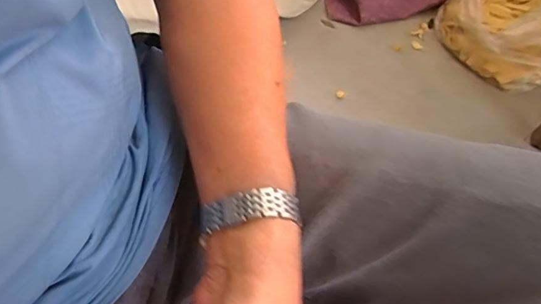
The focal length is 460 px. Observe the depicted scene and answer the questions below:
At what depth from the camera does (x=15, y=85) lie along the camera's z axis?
7.98 inches

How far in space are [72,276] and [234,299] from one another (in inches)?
3.77

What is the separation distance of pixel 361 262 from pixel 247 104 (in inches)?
5.16

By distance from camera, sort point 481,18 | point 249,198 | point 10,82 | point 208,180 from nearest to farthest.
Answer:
point 10,82
point 249,198
point 208,180
point 481,18

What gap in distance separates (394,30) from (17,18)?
0.95 meters

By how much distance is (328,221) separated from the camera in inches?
12.26

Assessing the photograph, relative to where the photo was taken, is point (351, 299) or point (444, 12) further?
point (444, 12)

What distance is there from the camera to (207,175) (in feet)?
0.90

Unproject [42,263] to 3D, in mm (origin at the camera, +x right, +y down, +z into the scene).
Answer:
(-117, 57, 224)

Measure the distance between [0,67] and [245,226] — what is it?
5.54 inches

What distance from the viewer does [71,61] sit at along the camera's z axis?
227 millimetres

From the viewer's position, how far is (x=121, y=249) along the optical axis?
26.7 cm

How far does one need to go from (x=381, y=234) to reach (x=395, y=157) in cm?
5.2

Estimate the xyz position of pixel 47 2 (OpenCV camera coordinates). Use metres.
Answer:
(-0.099, -0.067, 0.197)

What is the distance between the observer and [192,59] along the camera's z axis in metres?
0.29

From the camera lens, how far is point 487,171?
0.961 ft

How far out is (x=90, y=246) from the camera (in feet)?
0.83

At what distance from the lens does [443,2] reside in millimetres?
1038

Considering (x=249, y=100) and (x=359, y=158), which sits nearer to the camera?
(x=249, y=100)

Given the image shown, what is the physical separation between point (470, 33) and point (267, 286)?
88.7 centimetres

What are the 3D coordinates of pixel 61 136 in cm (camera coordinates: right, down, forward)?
(-10.2, -0.8, 21.5)

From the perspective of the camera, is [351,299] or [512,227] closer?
[512,227]

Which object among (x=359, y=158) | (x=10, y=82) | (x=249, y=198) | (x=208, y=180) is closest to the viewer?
(x=10, y=82)
